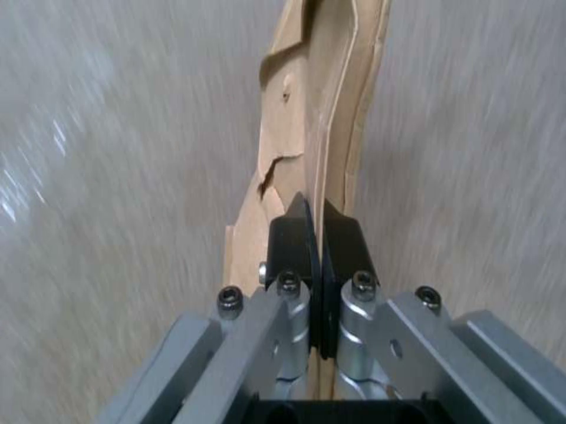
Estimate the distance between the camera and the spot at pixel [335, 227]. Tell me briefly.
11.5cm from the camera.
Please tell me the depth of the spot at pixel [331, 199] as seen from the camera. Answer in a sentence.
The spot at pixel [331, 199] sits about 13.1cm away.
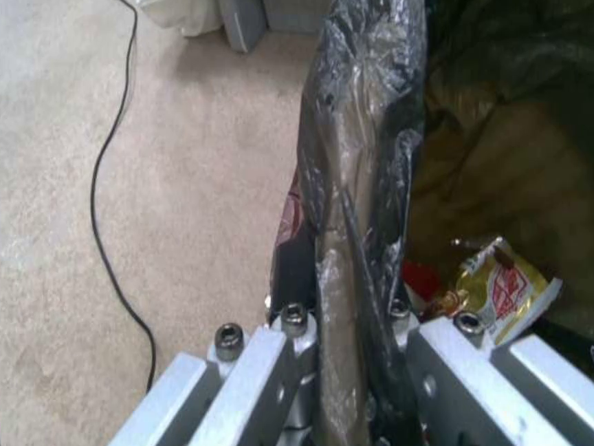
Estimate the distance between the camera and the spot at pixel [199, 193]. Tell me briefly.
62.9cm from the camera.
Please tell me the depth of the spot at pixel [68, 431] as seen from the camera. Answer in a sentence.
The spot at pixel [68, 431] sits about 47.0cm away.
